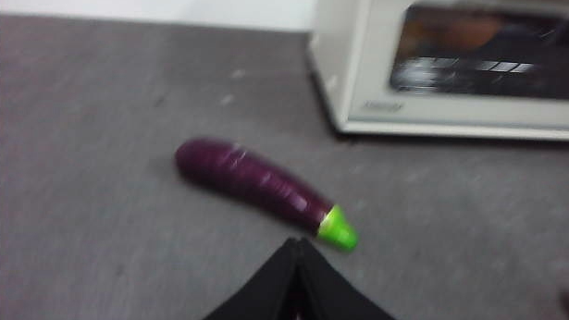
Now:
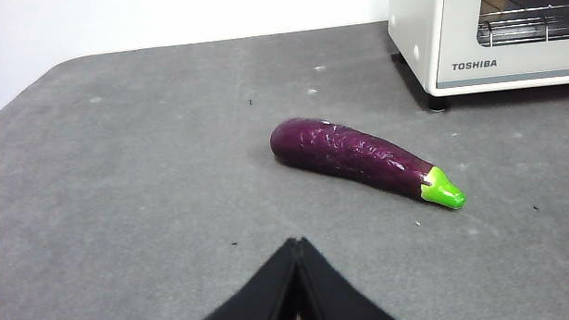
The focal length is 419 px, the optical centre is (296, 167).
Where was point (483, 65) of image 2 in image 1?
[391, 107]
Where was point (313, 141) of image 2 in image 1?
[220, 165]
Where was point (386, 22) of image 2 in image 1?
[308, 35]
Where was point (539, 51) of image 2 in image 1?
[442, 102]
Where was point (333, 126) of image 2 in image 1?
[243, 151]
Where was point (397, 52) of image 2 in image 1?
[316, 70]
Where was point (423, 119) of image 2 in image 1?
[331, 149]
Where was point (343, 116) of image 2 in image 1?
[255, 133]
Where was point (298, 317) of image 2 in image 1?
on the gripper
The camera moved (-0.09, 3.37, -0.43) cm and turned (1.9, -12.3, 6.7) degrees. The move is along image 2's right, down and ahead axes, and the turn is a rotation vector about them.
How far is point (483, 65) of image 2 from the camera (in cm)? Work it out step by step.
Match in image 1: (391, 107)
Lens distortion: small
With the camera's turn undone = (391, 107) rotated by (-1.9, 12.3, -6.7) degrees = (483, 100)
Shift in y = 100 - 65 = 35 px
Pixels from centre = 100 - 167 = -67 px
Depth = (focal length * move down - pixels from centre * move ahead) / shift = (419 * 3.37 - (-67) * (-0.43)) / 35 = (1412.03 - 28.81) / 35 = 1383.22 / 35 = 39.5 cm
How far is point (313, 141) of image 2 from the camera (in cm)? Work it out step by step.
Match in image 1: (220, 165)
Lens distortion: small
With the camera's turn undone = (220, 165) rotated by (-1.9, 12.3, -6.7) degrees = (312, 182)
Shift in y = 182 - 141 = 41 px
Pixels from centre = 182 - 167 = 15 px
Depth = (focal length * move down - pixels from centre * move ahead) / shift = (419 * 3.37 - 15 * (-0.43)) / 41 = (1412.03 - (-6.45)) / 41 = 1418.48 / 41 = 34.6 cm
